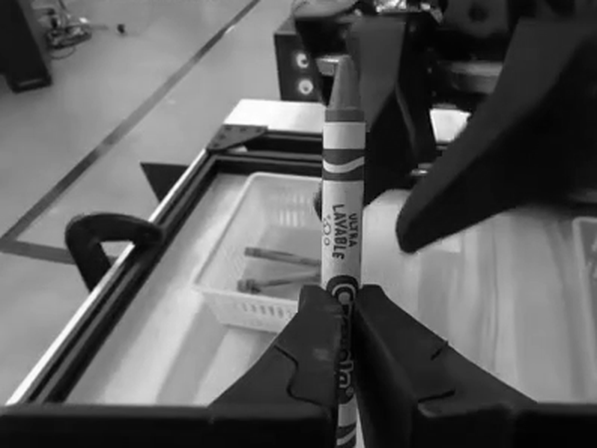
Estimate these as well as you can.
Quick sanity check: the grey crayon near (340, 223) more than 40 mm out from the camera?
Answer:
Yes.
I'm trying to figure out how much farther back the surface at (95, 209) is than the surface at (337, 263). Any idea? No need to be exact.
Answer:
~1889 mm.
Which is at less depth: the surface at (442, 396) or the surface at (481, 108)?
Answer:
The surface at (442, 396).
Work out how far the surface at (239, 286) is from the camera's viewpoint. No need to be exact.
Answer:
~414 mm.
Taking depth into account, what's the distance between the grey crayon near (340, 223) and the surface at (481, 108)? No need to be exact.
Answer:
~70 mm.
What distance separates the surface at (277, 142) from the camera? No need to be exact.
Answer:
~593 mm.
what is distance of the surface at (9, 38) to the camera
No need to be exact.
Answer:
~2845 mm.
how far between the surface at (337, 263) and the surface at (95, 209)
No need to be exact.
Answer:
~2067 mm.
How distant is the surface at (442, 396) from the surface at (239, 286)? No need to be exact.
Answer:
~362 mm.
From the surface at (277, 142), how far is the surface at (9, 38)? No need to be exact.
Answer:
~2972 mm.
